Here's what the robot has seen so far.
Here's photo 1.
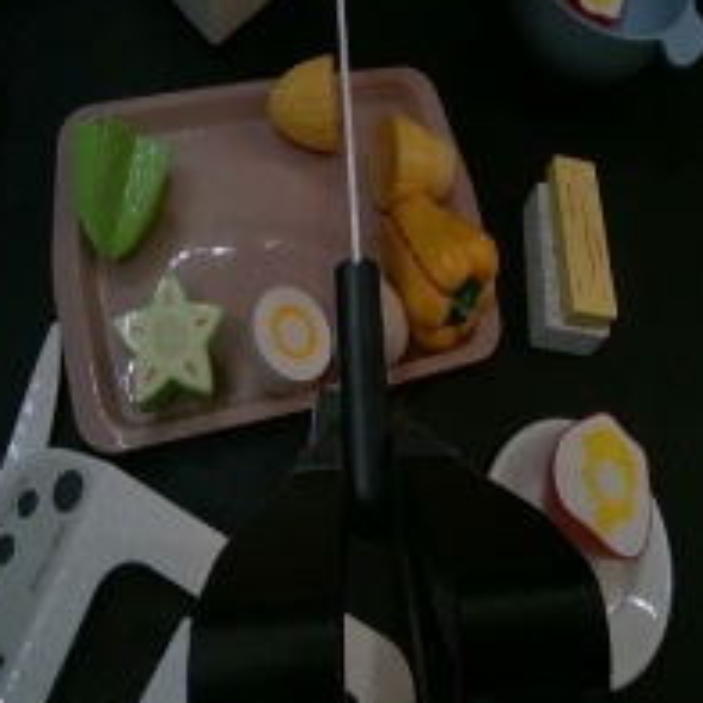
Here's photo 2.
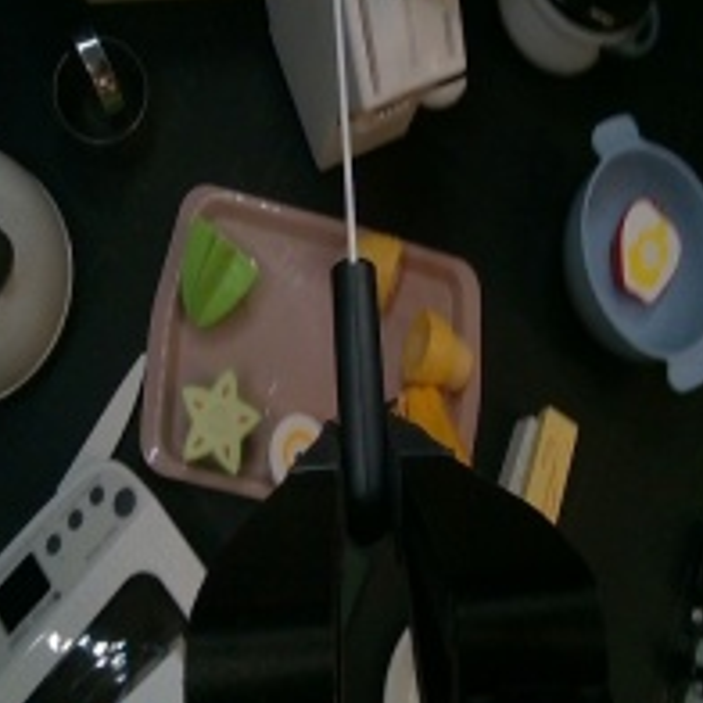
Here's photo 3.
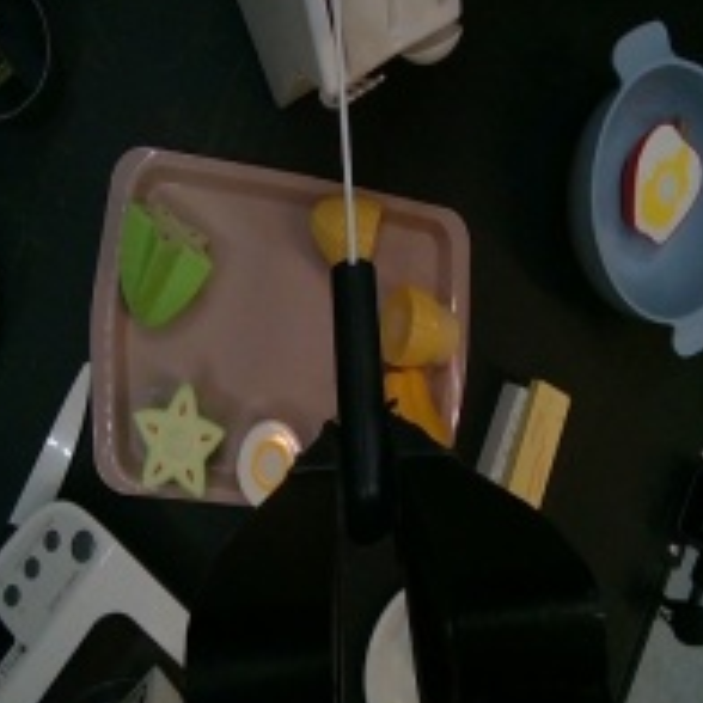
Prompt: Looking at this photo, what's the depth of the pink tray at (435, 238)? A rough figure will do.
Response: 366 mm

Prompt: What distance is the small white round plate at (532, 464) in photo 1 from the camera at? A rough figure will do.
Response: 288 mm

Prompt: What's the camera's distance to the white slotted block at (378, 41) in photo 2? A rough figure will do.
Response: 312 mm

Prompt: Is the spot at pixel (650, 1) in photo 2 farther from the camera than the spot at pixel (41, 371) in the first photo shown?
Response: yes

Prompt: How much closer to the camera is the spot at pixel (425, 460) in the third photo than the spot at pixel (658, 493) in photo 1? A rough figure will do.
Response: 193 mm

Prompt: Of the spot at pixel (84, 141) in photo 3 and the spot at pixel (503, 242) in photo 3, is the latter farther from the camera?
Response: yes

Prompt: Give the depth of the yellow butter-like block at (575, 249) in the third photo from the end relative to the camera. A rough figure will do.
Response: 303 mm

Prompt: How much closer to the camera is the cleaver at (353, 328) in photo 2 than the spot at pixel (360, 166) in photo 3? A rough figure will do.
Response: 227 mm

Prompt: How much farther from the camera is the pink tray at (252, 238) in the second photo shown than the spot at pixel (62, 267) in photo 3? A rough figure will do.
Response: 78 mm

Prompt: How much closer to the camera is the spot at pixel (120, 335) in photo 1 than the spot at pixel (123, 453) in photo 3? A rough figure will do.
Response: 74 mm

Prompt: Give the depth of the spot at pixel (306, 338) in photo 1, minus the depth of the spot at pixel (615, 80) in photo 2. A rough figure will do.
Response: -233 mm

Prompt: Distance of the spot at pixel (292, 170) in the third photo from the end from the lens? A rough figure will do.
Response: 323 mm

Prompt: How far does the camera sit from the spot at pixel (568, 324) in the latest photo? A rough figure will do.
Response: 399 mm

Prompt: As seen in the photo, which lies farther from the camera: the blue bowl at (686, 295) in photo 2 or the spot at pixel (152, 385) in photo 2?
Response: the blue bowl at (686, 295) in photo 2

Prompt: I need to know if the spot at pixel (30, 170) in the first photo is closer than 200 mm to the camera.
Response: no

